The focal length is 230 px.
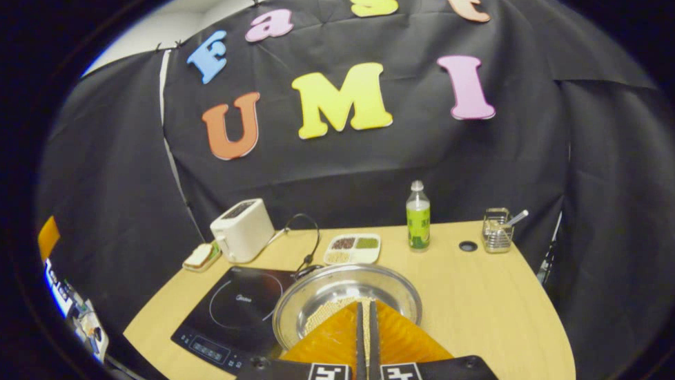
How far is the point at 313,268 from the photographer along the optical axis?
1.689 ft

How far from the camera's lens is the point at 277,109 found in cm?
80.6

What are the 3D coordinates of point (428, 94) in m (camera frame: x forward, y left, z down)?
(0.676, -0.305, -0.398)

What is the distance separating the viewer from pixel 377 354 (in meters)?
0.069

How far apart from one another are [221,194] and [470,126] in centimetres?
103.7

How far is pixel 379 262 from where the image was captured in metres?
0.559

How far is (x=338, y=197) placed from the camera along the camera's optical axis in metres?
0.880

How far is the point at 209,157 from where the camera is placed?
83.1cm

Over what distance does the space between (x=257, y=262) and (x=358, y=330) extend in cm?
65.5

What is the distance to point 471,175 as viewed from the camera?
28.35 inches

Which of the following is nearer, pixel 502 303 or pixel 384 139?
pixel 502 303

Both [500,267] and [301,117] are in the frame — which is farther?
[301,117]

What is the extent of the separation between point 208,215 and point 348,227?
26.03 inches

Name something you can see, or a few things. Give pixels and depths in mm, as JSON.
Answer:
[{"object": "green bottle", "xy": [417, 215], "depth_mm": 528}, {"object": "steel pot", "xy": [333, 293], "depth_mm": 426}, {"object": "white toaster", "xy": [241, 229], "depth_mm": 639}, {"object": "black induction cooktop", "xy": [230, 312], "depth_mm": 369}, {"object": "spoon", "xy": [518, 217], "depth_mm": 408}, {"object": "divided snack tray", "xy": [352, 248], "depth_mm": 634}]

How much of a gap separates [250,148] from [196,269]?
0.564 metres

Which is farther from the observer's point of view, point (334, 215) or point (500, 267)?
point (334, 215)

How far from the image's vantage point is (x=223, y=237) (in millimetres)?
610

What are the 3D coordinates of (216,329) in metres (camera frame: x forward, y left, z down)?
(0.316, 0.263, 0.303)
